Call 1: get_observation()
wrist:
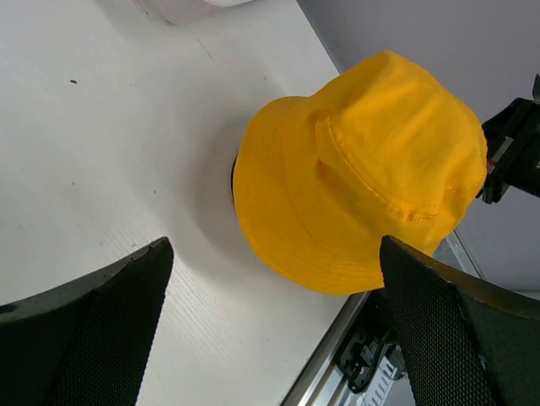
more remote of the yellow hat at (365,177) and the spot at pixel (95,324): the yellow hat at (365,177)
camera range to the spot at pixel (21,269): 28.6 cm
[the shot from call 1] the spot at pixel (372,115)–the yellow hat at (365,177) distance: 4.3 cm
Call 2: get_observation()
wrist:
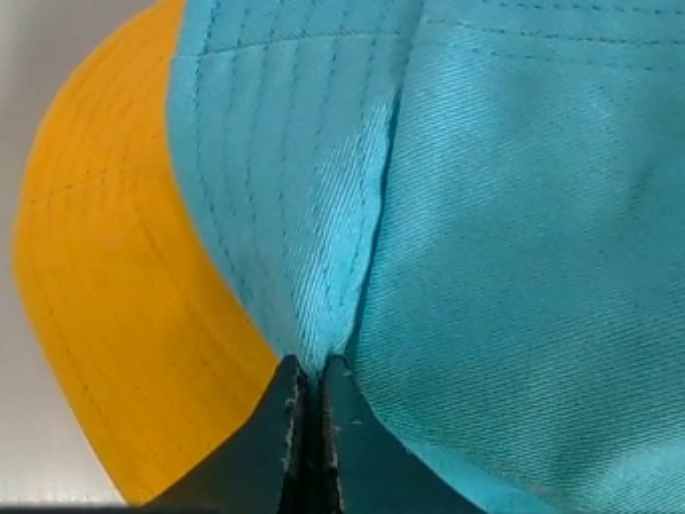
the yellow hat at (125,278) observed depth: 17.1 cm
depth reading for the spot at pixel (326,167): 14.2 cm
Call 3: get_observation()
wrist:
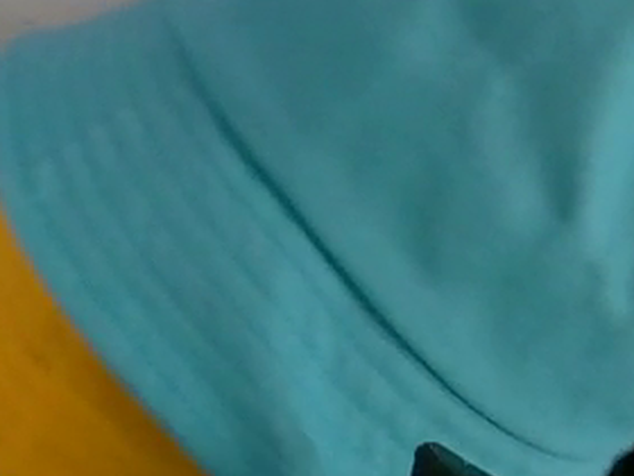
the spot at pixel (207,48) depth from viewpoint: 19.1 cm
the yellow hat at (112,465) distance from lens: 17.4 cm
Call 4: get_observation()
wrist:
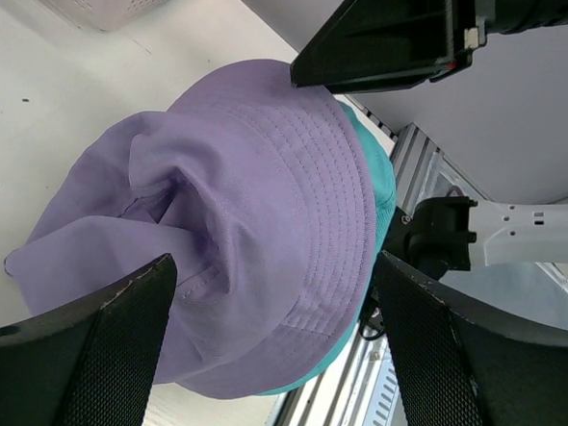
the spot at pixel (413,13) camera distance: 19.1 cm
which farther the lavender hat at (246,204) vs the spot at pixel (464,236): the spot at pixel (464,236)
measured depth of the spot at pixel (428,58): 19.0 cm
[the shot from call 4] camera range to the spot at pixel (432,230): 43.3 cm
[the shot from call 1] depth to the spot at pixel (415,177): 23.1 cm
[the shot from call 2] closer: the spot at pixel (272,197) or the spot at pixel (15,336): the spot at pixel (272,197)
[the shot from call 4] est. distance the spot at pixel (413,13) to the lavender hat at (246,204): 12.9 cm
